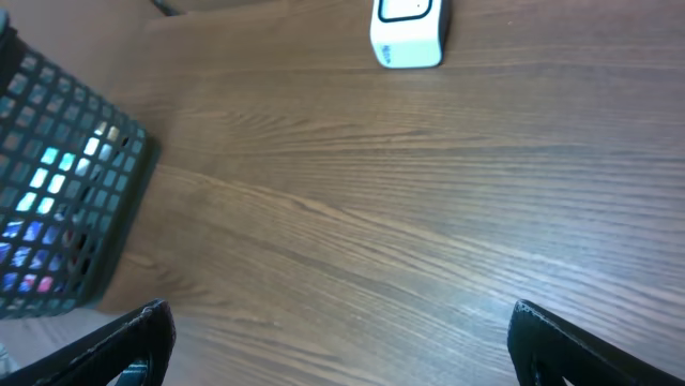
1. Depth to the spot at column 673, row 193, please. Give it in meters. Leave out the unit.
0.304
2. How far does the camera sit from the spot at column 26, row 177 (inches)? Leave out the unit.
18.9
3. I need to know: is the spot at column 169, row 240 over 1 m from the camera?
nope
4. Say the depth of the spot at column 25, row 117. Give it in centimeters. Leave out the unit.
47.4
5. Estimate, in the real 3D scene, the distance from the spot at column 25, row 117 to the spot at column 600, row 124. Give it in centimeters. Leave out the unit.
71.1
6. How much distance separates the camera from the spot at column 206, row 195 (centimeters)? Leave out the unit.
57.3
